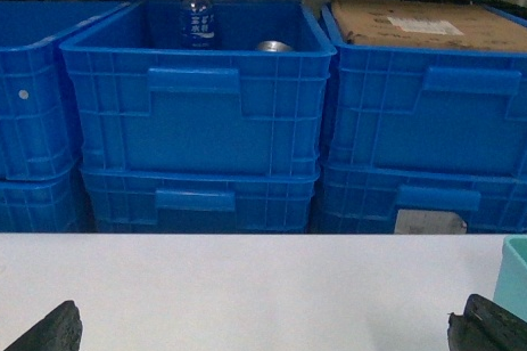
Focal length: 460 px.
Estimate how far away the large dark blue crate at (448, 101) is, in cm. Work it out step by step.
Real span ~ 15.8 cm
Edges: (439, 172), (455, 50)
Span in the image = sqrt((455 - 439)**2 + (172 - 50)**2) = 123 px
Depth = focal length * real span / span in the image = 460 * 15.8 / 123 = 59.1 cm
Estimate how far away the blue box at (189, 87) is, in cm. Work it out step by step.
Real span ~ 29.2 cm
Edges: (75, 86), (323, 89)
Span in the image = sqrt((323 - 75)**2 + (89 - 86)**2) = 248 px
Depth = focal length * real span / span in the image = 460 * 29.2 / 248 = 54.2 cm
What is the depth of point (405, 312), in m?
0.456
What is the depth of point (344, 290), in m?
0.487
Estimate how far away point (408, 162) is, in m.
0.608
